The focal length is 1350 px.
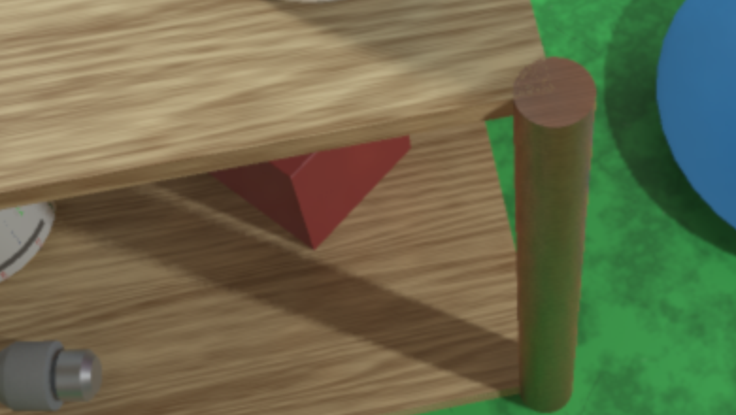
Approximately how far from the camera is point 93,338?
507 millimetres

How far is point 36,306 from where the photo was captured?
1.693ft

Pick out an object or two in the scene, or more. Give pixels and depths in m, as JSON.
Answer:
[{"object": "plug", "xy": [44, 376], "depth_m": 0.477}]

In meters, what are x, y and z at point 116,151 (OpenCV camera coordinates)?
(-0.057, -0.013, 0.317)

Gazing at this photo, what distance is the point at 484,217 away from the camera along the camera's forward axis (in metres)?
0.513

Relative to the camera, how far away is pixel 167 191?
1.750 ft

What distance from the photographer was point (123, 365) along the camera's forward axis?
50.1 cm

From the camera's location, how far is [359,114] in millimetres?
315

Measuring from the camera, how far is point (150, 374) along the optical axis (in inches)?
19.62

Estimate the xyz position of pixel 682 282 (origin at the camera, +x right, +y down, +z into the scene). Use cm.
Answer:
(11.8, 2.8, 50.0)

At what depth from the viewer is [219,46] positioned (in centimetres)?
32.8
